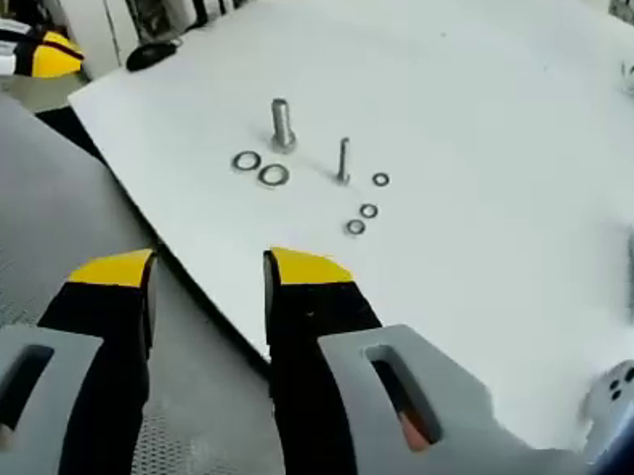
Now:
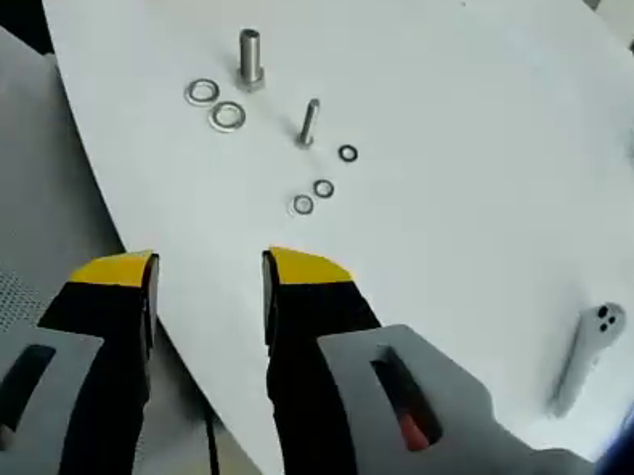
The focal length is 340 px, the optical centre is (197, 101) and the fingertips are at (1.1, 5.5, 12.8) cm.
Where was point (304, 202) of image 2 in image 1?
[356, 225]
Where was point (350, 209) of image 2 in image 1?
[396, 224]
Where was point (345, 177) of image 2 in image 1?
[384, 198]
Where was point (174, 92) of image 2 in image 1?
[221, 166]
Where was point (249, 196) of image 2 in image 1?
[308, 232]
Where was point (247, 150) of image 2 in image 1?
[295, 197]
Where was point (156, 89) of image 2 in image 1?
[205, 166]
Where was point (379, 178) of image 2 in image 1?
[417, 194]
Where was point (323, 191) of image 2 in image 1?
[369, 213]
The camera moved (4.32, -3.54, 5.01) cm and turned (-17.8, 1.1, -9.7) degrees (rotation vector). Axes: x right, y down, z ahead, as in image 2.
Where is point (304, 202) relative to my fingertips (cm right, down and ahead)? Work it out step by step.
Same point in image 1: (356, 225)
Lens distortion: too large to triangulate
Depth by eye: about 26.5 cm
Right of the camera: about 8.9 cm
Down from the camera: about 8.4 cm
From the fingertips = (right, down, depth) - fingertips = (8.9, 8.4, 26.5) - (1.1, 5.5, 12.8) = (7.8, 2.9, 13.7) cm
Would closing now pinch that exact spot? no
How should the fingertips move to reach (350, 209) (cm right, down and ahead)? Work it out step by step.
Same point in image 1: (396, 224)
Lens distortion: too large to triangulate
Depth by eye: about 25.4 cm
Right of the camera: about 12.8 cm
Down from the camera: about 9.0 cm
From the fingertips = (right, down, depth) - fingertips = (12.8, 9.0, 25.4) - (1.1, 5.5, 12.8) = (11.7, 3.5, 12.6) cm
Would closing now pinch that exact spot? no
